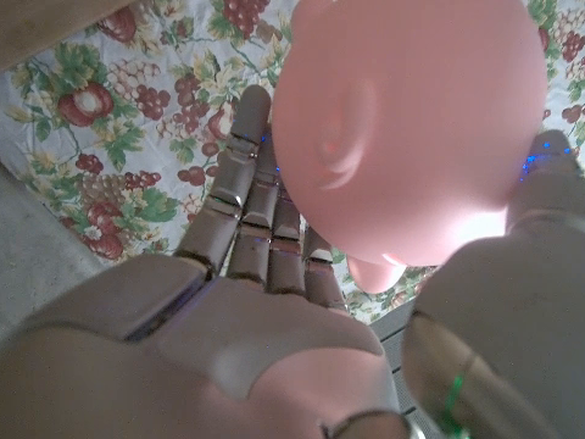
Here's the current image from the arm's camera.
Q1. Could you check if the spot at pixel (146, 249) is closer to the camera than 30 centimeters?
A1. no

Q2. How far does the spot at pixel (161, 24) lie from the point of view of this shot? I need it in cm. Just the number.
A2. 54

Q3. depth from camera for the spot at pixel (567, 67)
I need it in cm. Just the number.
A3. 57

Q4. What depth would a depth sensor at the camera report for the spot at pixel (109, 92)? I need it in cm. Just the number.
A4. 58

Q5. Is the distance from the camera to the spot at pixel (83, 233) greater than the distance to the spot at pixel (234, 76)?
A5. yes

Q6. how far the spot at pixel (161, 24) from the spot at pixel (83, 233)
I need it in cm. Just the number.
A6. 44

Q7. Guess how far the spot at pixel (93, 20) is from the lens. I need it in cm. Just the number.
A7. 52

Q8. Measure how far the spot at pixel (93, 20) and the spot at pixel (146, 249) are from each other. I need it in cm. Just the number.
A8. 41

